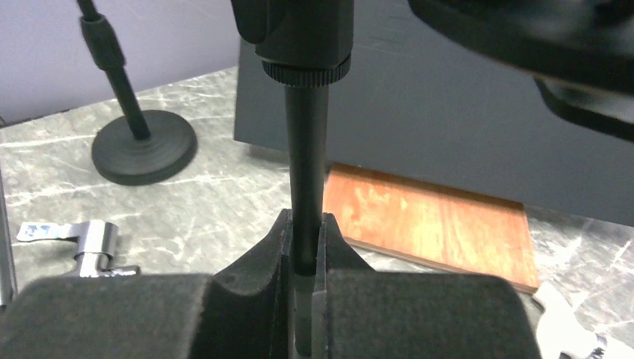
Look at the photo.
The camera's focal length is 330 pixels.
How much distance separates the camera from the wooden board near (427, 217)?
Answer:
About 33.8 centimetres.
Could you check which is nearer to the camera, the surface at (145, 87) or the surface at (47, 322)?
Answer:
The surface at (47, 322).
Distance from camera to the surface at (1, 210): does it exceed 14 centimetres?
Answer:
Yep.
Compared with the surface at (354, 261), is the surface at (603, 253) closer to the camera?
Answer:
Nope.
